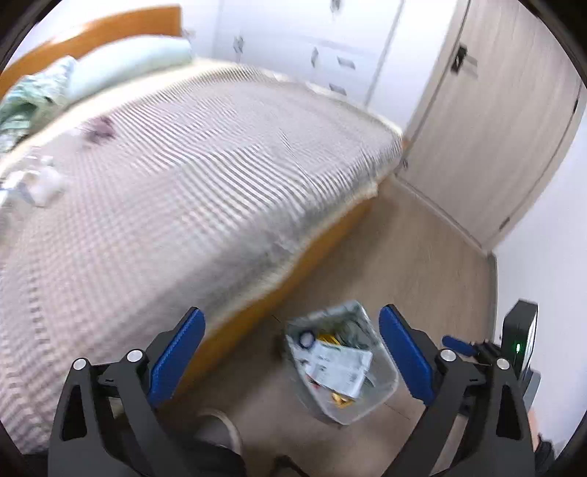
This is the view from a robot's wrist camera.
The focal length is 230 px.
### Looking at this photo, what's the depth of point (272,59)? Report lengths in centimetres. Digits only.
130.2

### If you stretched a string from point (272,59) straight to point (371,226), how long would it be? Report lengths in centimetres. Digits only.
147.6

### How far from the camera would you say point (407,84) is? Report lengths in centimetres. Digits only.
91.2

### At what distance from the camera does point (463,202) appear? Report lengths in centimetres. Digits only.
107.8

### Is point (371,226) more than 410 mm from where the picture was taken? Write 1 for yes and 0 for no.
1

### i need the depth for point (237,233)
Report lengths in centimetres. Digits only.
25.5

